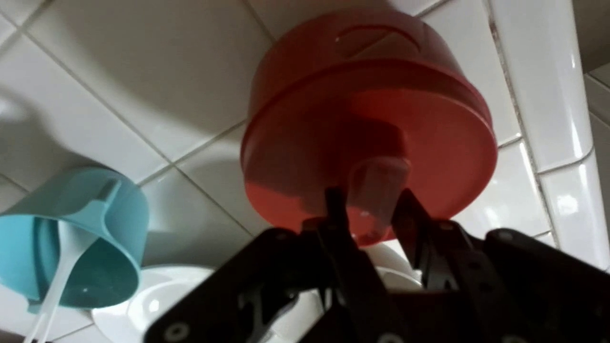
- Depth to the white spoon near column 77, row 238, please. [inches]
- 9.8 in
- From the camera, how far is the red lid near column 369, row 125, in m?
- 0.137 m
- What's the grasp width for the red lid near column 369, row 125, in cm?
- 10.1 cm
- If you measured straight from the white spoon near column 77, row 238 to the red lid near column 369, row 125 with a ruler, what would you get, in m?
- 0.227 m
